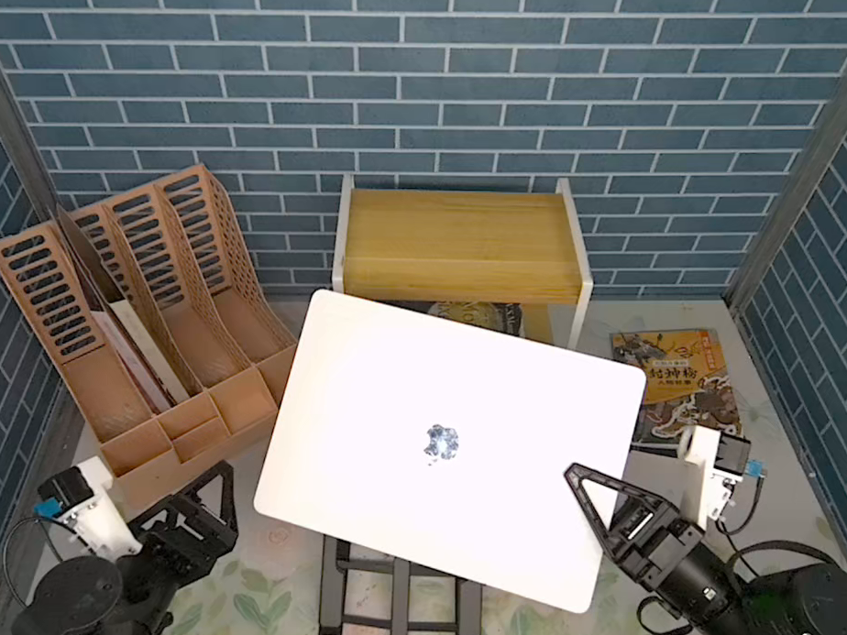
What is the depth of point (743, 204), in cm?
111.4
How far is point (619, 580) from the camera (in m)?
0.903
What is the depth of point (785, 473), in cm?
102.6
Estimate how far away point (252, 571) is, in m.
0.910
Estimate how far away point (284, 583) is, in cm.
89.9
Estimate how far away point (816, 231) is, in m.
1.060
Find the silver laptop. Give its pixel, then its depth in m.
(445, 446), 0.589 m
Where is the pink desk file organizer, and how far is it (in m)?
(165, 332), 1.023 m
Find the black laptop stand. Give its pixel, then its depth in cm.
(337, 560), 85.6 cm
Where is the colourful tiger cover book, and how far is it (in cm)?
(687, 386), 108.3 cm
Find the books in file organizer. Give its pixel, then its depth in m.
(159, 390), 0.938 m
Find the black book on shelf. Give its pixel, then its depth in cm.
(489, 313), 97.1 cm
